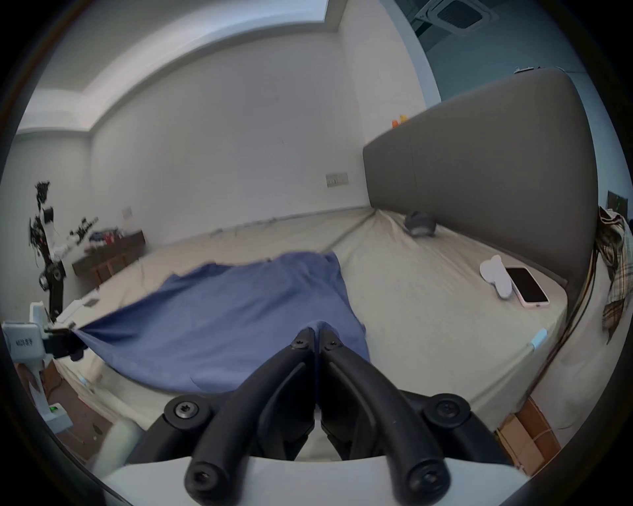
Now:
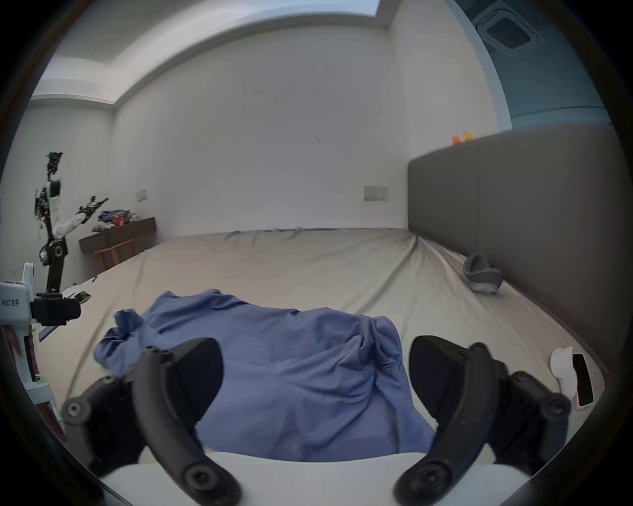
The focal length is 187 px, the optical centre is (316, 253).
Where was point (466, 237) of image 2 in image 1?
[410, 200]
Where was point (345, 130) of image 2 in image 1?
[303, 128]
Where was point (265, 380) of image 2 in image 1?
[249, 294]
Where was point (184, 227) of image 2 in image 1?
[171, 235]
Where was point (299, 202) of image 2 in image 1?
[271, 196]
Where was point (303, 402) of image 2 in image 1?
[273, 298]
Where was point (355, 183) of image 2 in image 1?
[317, 173]
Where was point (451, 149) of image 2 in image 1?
[392, 131]
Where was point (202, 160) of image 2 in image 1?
[181, 171]
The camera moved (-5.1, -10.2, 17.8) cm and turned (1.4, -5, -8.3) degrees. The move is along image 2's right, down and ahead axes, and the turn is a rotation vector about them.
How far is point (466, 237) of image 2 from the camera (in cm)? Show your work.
Same point in image 1: (410, 200)
Lens distortion: too large to triangulate
Estimated depth ~ 62.1 cm
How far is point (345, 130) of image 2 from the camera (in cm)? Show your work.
Same point in image 1: (303, 128)
Lens distortion: too large to triangulate
Estimated depth ~ 111.5 cm
